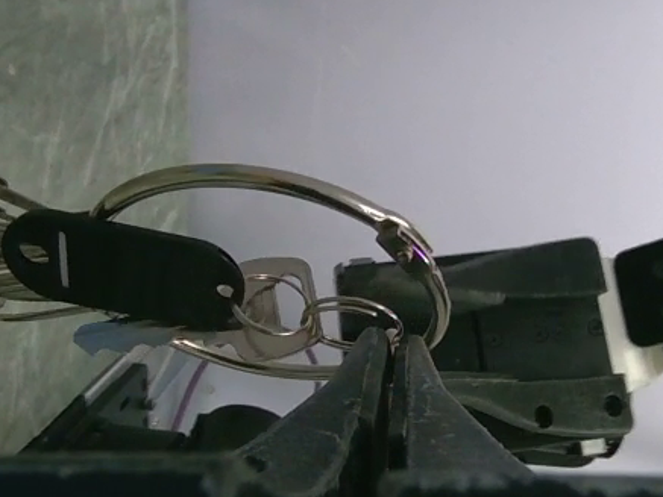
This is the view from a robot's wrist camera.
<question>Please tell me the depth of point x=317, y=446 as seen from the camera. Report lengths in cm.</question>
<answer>Roughly 8.3 centimeters</answer>
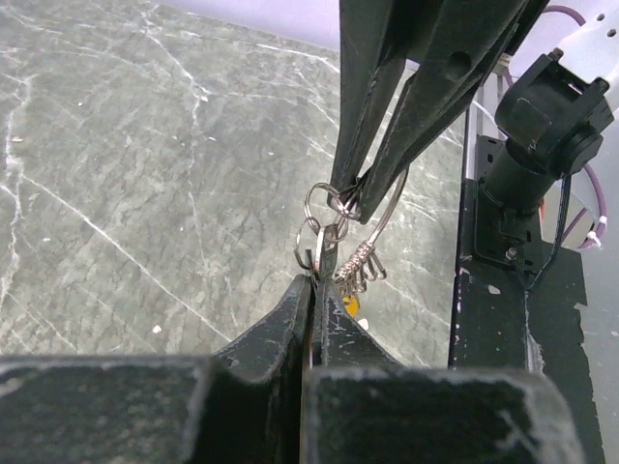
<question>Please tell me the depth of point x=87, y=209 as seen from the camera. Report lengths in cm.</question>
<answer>Roughly 38.5 centimeters</answer>
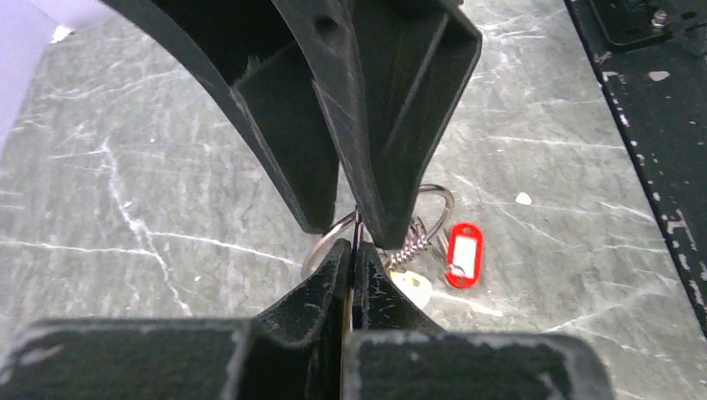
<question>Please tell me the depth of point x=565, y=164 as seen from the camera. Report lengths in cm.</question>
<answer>Roughly 28.1 centimeters</answer>
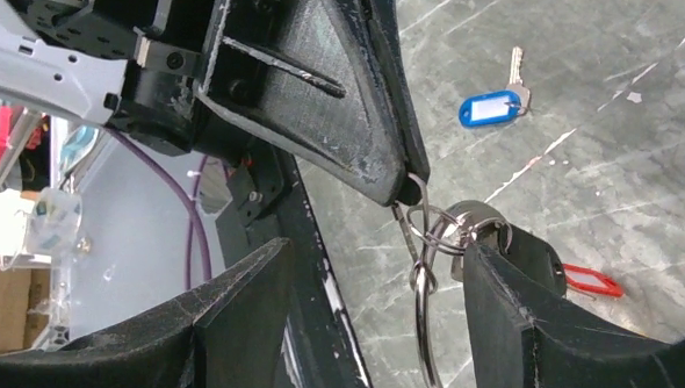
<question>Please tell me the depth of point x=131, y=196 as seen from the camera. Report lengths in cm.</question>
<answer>Roughly 75.0 centimeters</answer>
